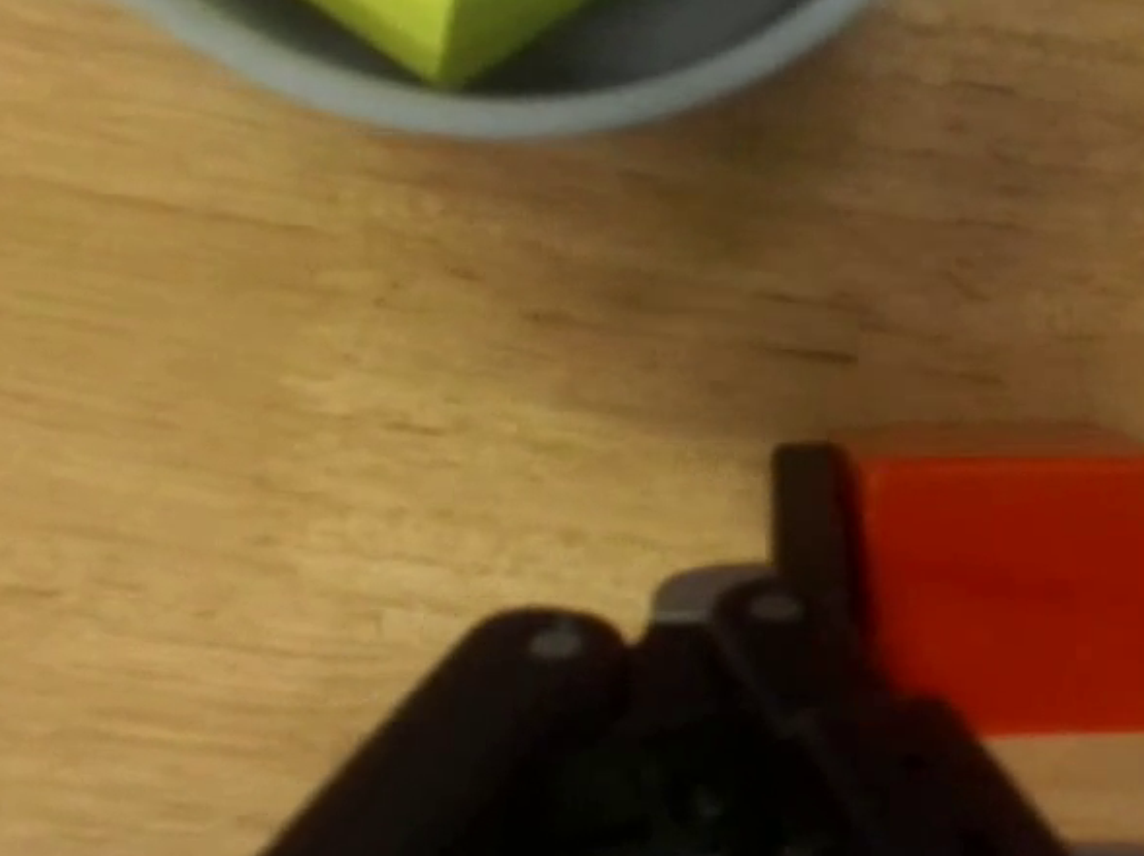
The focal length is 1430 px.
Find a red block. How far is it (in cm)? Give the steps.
Pixel: (1028, 587)
Endpoints: (1019, 440), (1022, 735)
Apparent size = √((1022 − 1019)² + (735 − 440)²) = 295 px
Actual size ≈ 3.0 cm
Depth = focal length × actual size ÷ apparent size = 1430 × 3.0 ÷ 295 = 14.5 cm
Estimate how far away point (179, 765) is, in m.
0.170
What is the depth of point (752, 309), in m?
0.170
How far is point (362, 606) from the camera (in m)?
0.170
